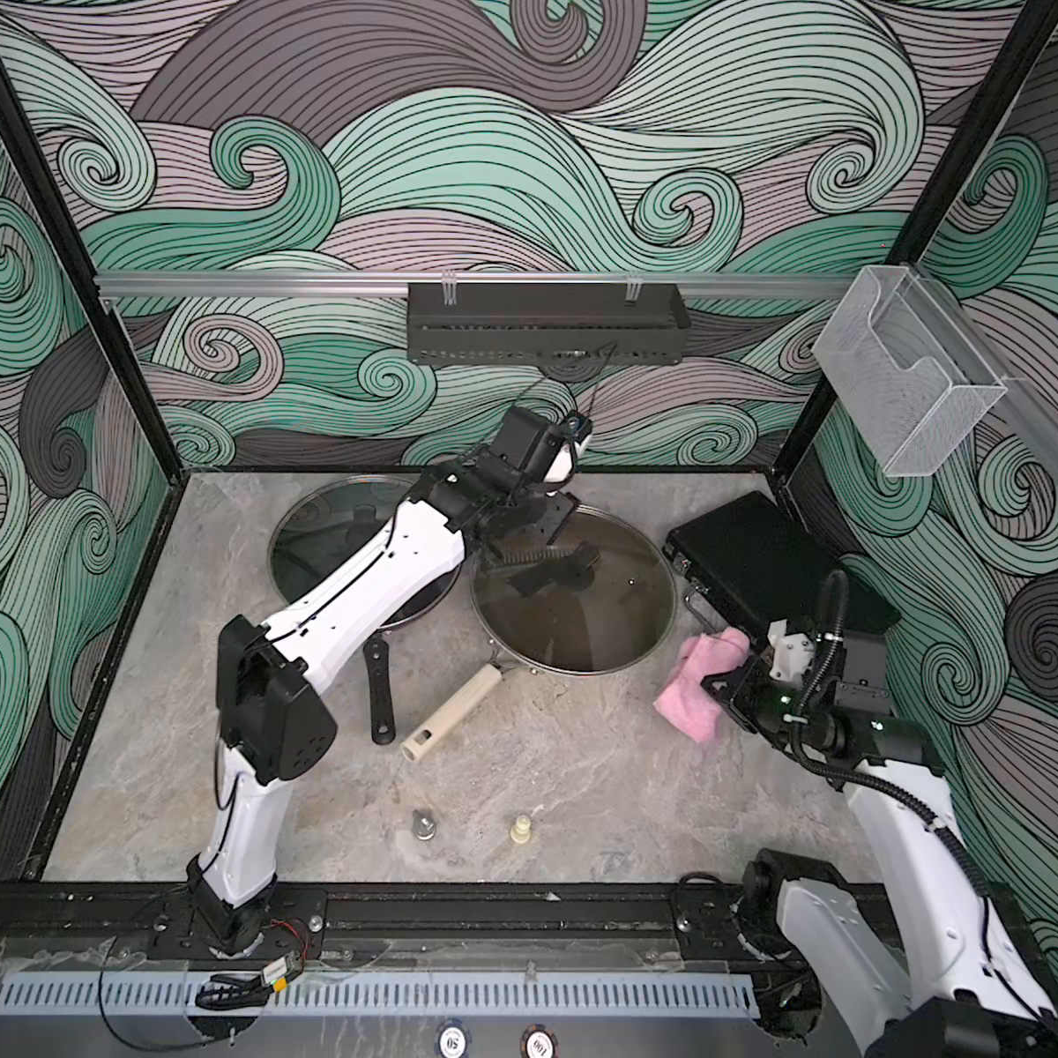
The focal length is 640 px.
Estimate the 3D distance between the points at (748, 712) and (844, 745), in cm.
15.6
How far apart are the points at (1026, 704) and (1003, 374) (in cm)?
39.2
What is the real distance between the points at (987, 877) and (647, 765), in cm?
42.9
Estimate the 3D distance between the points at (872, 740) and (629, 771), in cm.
37.3
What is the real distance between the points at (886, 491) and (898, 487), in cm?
2.8
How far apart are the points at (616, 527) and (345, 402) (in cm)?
53.1
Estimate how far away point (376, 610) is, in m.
0.538
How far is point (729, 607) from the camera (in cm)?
99.1
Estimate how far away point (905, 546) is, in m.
0.954
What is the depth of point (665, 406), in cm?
118.4
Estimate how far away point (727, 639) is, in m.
0.825
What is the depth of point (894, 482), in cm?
97.8
